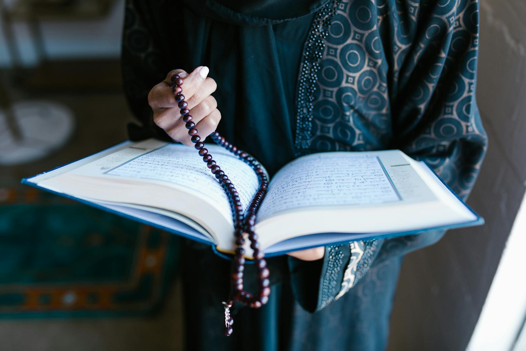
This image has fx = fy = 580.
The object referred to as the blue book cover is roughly 350 mm long.
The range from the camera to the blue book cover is 432 mm.
